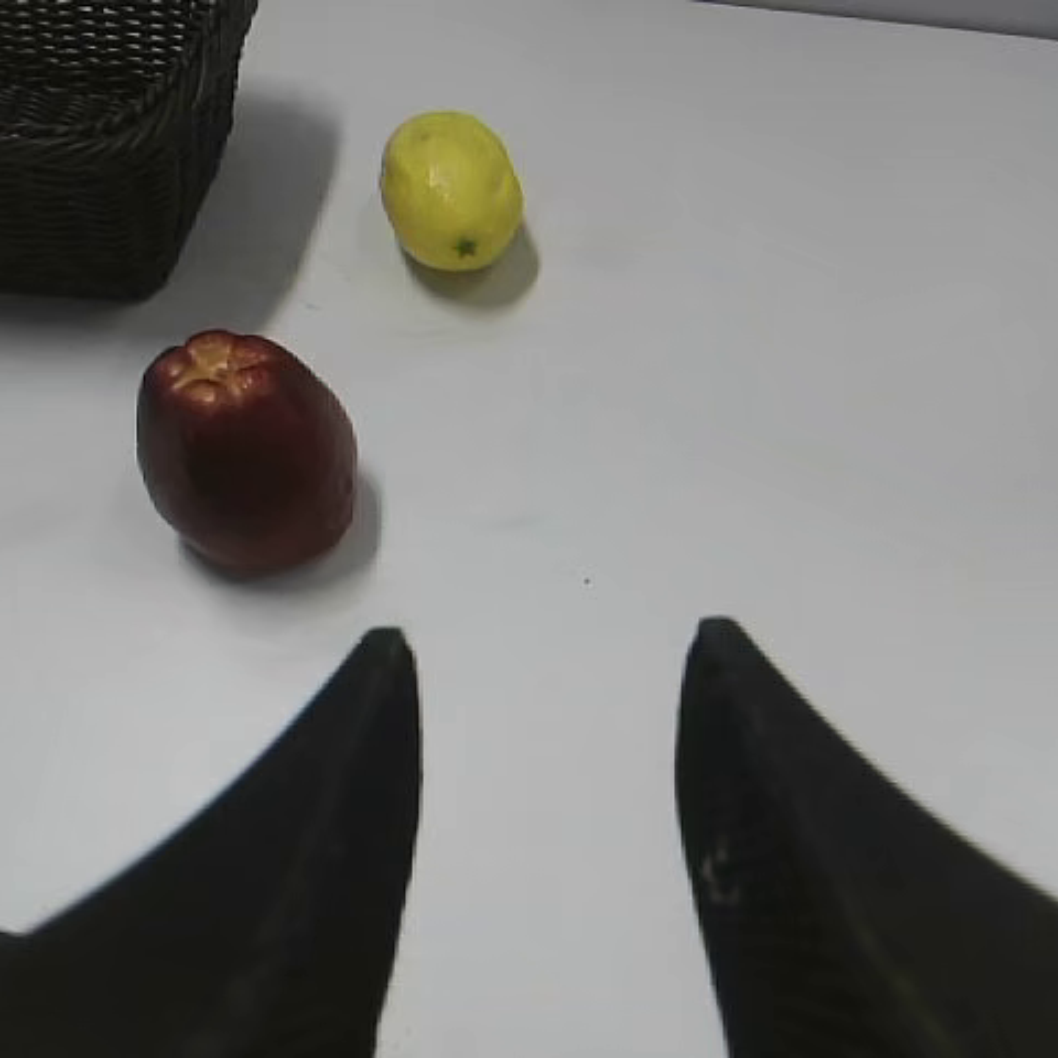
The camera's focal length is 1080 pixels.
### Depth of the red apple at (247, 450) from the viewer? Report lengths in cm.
about 31.8 centimeters

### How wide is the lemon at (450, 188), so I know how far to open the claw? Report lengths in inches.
about 2.1 inches

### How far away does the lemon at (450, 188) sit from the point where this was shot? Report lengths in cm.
about 41.3 centimeters

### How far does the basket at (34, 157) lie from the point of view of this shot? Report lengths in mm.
about 369 millimeters

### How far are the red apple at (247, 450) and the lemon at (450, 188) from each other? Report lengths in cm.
about 14.9 centimeters

